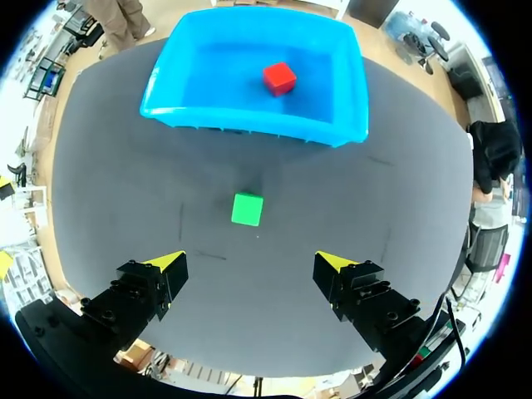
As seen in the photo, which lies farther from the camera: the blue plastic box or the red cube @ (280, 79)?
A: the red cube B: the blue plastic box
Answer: B
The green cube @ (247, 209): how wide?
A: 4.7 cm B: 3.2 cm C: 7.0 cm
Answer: B
